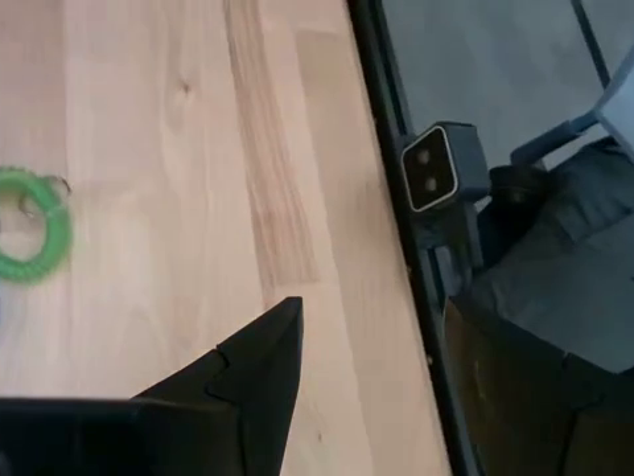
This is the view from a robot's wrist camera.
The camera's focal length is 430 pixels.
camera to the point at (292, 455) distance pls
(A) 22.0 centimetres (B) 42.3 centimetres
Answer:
A
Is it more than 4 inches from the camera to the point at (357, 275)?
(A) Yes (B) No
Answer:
A
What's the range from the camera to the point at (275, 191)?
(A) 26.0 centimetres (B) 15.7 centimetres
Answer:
A
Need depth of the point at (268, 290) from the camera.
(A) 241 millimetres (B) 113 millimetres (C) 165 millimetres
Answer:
A
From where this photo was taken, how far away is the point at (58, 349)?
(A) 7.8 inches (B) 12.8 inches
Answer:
A
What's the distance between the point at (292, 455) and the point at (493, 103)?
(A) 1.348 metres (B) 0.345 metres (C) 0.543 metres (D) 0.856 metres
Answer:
A
